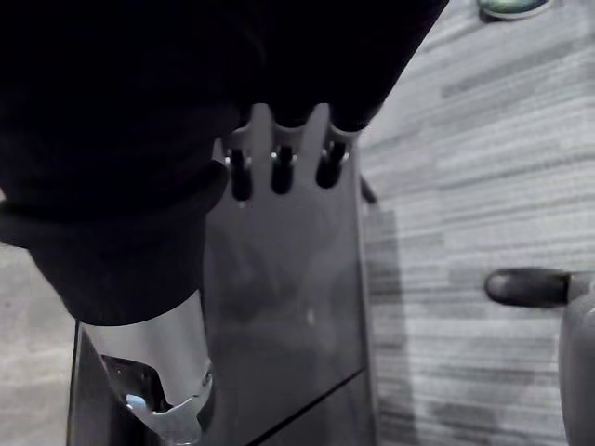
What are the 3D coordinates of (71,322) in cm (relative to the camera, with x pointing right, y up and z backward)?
(-10.0, -4.1, -12.8)

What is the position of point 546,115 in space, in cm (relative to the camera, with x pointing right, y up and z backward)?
(46.7, 21.2, -50.5)

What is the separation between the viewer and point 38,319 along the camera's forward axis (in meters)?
0.119

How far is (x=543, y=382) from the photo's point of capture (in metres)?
0.455

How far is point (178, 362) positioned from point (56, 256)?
0.141 ft

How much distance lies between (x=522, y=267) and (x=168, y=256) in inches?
24.35

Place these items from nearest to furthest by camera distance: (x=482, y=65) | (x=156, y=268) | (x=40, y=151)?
1. (x=40, y=151)
2. (x=156, y=268)
3. (x=482, y=65)

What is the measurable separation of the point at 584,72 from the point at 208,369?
741 mm

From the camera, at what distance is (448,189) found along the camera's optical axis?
0.589 meters

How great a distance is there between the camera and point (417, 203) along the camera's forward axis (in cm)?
62.3

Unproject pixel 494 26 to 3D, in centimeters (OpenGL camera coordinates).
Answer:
(42.9, 43.1, -58.1)

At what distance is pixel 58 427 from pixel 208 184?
137mm

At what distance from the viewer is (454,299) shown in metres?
0.550

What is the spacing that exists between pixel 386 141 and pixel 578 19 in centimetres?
39.2

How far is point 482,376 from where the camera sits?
50.4 centimetres

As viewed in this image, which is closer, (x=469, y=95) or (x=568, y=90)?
(x=568, y=90)

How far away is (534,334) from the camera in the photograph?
0.471 m

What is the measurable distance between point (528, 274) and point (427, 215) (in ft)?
0.664

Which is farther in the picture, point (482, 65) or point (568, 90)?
point (482, 65)

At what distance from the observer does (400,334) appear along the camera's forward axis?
0.601 meters

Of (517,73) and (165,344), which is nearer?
(165,344)

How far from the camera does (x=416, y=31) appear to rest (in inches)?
2.62

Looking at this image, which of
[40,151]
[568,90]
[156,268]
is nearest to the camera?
[40,151]
